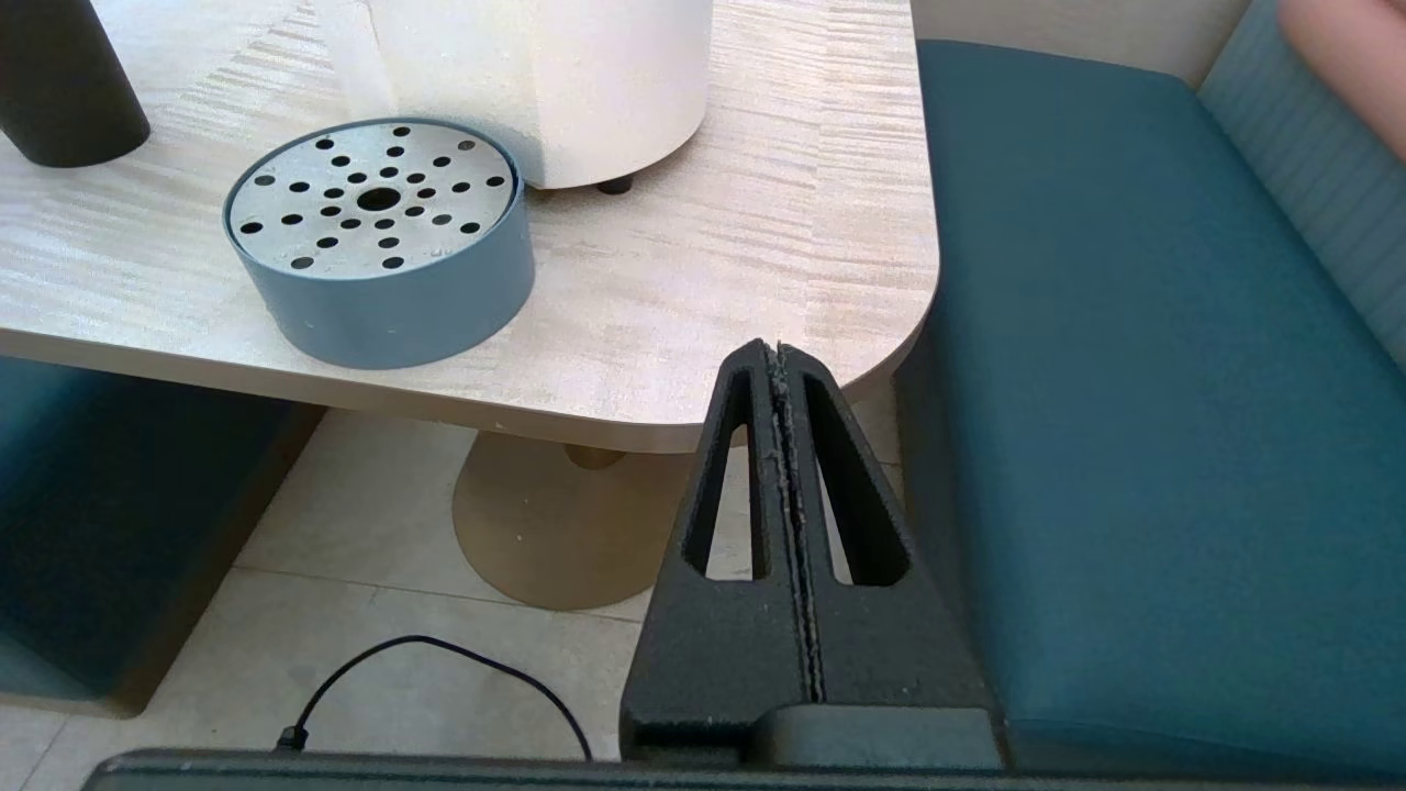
<question>Would a ruler show the round blue drip tray as wider than 6cm? Answer yes or no.</question>
<answer>yes</answer>
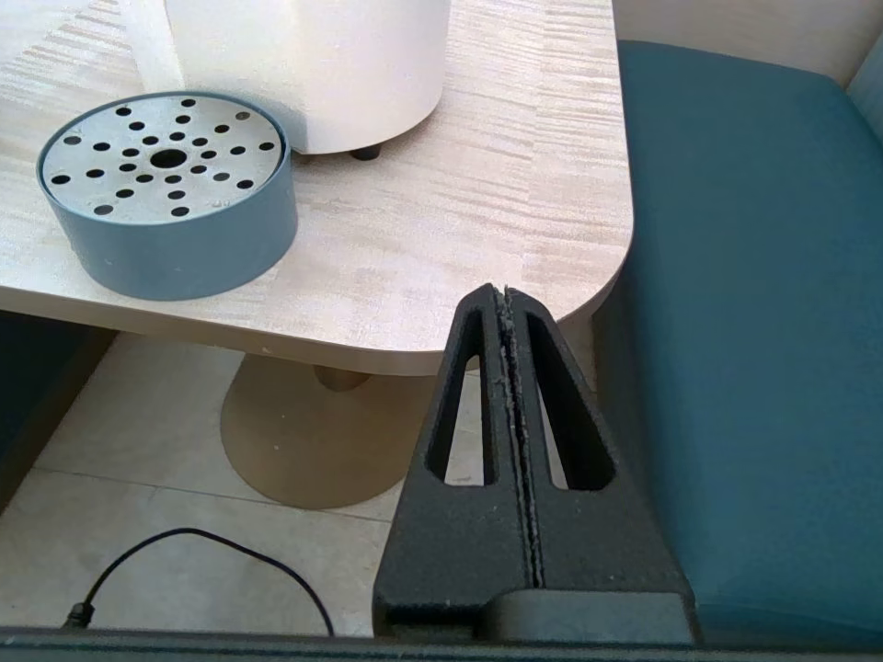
<question>Would a ruler show the drip tray as wider than 5cm? Answer yes or no.</question>
<answer>yes</answer>
